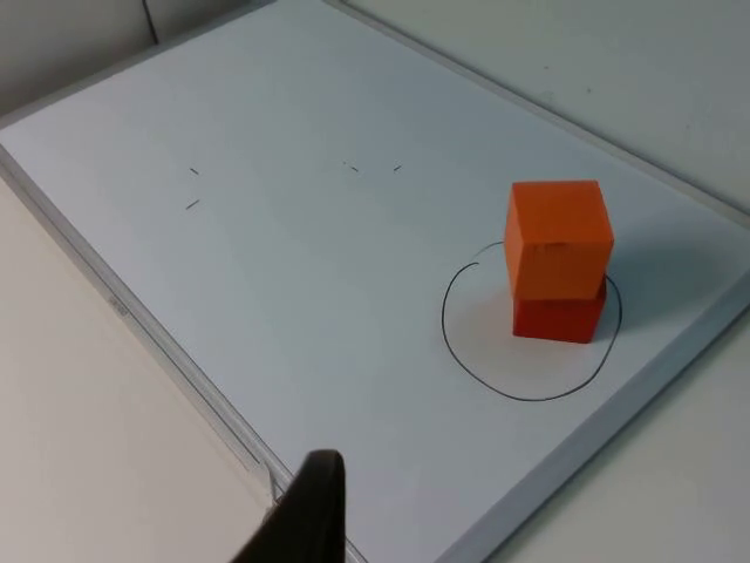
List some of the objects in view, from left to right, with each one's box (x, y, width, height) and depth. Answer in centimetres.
- whiteboard: [0, 0, 750, 563], 58.7 cm
- orange cube: [505, 181, 109, 119], 39.4 cm
- orange cube: [513, 280, 93, 64], 45.3 cm

